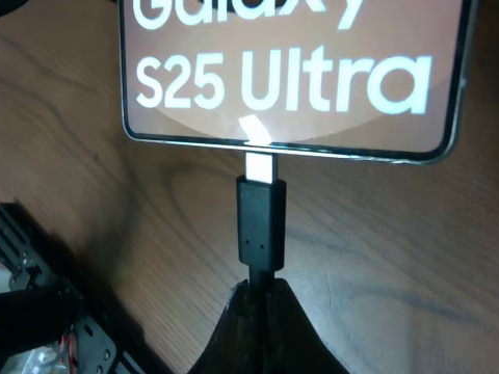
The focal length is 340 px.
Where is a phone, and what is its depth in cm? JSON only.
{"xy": [304, 77], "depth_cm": 6.7}
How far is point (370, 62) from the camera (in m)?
0.063
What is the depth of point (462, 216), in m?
0.233
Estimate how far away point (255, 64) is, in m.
0.071
